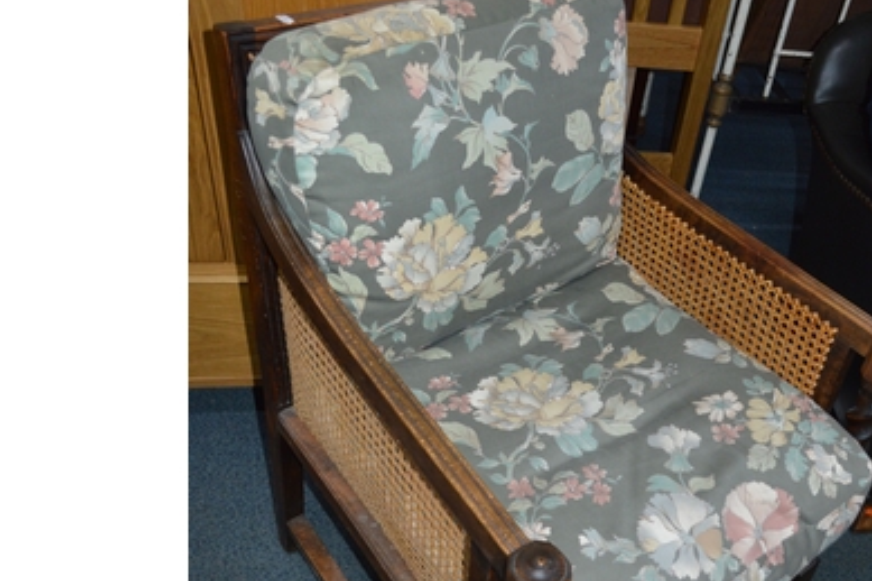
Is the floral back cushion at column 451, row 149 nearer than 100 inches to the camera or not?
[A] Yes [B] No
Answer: A
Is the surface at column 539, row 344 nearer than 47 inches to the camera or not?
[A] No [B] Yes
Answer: A
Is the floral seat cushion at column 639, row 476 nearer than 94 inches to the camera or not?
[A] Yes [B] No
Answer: A
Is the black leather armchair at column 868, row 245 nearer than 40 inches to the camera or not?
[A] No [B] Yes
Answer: A
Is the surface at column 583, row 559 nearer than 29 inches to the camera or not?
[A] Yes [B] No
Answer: B
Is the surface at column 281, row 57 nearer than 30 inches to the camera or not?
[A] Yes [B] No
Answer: B
